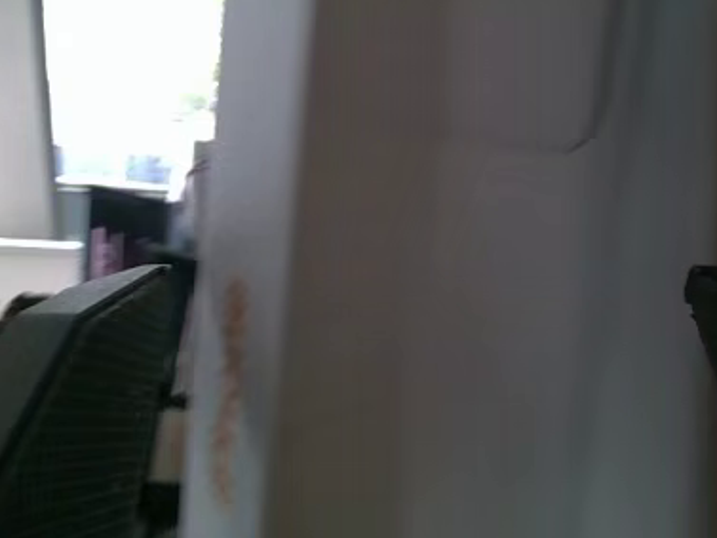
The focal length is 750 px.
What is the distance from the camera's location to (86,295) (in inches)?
3.43

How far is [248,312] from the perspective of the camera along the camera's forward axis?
10.9 centimetres

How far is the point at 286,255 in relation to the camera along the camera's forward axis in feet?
0.32

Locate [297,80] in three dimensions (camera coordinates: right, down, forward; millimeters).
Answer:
(-7, -23, 89)

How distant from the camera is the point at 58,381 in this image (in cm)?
7.0

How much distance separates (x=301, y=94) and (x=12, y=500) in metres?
0.05

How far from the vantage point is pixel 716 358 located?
0.320ft

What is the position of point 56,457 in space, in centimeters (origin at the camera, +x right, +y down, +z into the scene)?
(-2.7, 1.7, 6.8)

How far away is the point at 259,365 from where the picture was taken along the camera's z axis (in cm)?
10.4

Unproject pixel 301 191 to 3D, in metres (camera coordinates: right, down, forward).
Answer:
(-0.007, -0.010, 0.096)

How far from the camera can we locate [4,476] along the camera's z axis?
61 mm

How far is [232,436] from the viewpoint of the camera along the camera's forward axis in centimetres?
11.0

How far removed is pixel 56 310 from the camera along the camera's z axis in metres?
0.08
